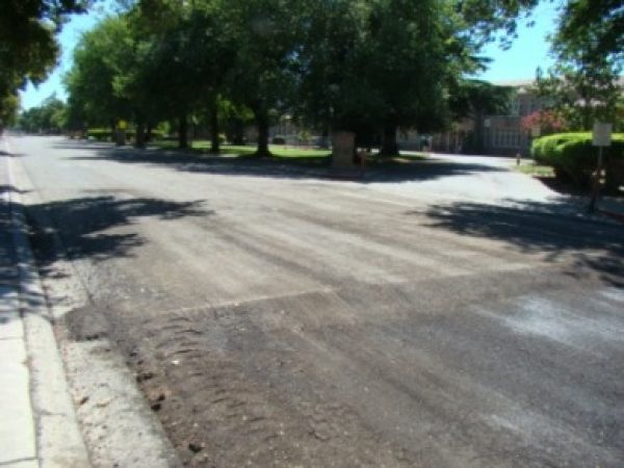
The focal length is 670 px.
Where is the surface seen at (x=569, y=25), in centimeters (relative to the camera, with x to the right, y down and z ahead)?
(706, -572, 1842)

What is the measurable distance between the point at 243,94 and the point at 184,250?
2653 centimetres

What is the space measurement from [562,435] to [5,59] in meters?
20.9

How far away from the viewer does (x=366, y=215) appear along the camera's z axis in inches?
523

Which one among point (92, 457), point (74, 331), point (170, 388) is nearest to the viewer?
point (92, 457)

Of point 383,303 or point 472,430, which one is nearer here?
point 472,430

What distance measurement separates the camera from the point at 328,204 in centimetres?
1531

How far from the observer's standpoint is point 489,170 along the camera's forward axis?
34.7 meters

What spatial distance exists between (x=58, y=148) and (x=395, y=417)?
185 feet

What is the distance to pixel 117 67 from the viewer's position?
48.9m

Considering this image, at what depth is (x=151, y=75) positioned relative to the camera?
39.1m

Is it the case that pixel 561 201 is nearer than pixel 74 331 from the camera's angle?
No

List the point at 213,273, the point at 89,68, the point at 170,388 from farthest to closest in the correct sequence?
1. the point at 89,68
2. the point at 213,273
3. the point at 170,388

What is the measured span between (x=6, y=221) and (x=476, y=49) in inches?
952

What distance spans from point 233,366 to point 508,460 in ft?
6.78

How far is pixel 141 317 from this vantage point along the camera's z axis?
236 inches

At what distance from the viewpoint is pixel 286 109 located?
32312 mm

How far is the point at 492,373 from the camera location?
15.4 feet

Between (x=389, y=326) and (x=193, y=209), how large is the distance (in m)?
8.85

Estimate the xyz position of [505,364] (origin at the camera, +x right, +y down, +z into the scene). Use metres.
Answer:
(1.41, 0.95, 4.88)

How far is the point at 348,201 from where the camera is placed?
16203 mm

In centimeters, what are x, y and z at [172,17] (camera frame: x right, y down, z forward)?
(-377, -584, 1809)
